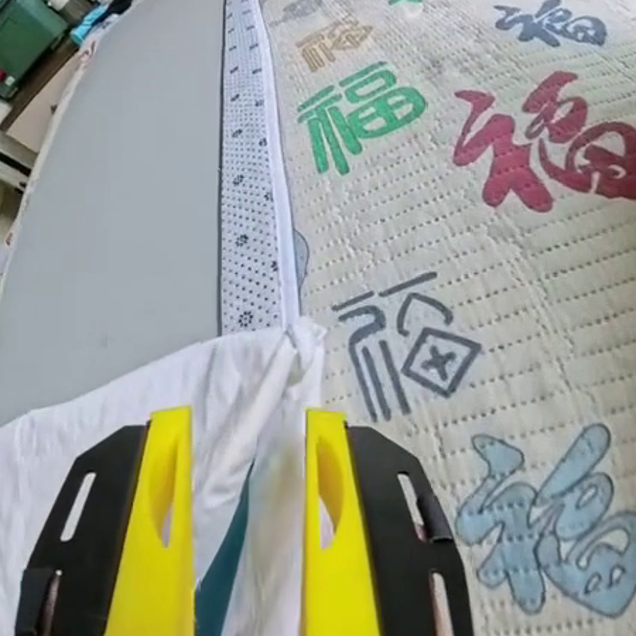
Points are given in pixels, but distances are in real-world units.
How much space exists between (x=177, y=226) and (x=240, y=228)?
7.2 centimetres

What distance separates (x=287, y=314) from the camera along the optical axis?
0.797 feet

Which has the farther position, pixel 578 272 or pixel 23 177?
pixel 23 177

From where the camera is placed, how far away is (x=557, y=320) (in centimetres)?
17.9

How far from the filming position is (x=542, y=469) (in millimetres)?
153

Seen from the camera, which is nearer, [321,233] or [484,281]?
[484,281]

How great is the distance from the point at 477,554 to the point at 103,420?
0.265 meters

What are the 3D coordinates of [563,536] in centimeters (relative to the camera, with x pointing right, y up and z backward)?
(10.9, -8.3, -13.6)

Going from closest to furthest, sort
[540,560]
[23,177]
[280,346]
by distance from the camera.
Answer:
1. [540,560]
2. [280,346]
3. [23,177]

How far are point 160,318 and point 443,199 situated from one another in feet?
0.690

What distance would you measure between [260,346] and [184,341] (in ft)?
0.228

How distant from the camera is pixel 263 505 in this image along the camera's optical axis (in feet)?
0.639

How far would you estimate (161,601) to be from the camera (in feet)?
0.173

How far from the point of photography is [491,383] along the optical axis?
17.9cm

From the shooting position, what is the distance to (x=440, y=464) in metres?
0.174

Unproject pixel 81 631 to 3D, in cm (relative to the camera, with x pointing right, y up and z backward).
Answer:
(-3.9, -5.0, -4.4)

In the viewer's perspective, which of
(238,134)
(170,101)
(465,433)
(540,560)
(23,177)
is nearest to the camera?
(540,560)

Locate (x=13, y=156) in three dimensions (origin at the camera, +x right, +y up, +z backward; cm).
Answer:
(-140.0, 89.2, -155.1)

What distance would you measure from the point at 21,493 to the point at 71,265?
25.5 cm

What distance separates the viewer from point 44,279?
1.419 ft

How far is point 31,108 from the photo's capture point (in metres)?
1.322

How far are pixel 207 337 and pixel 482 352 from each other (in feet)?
0.555

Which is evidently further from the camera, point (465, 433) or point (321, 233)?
point (321, 233)
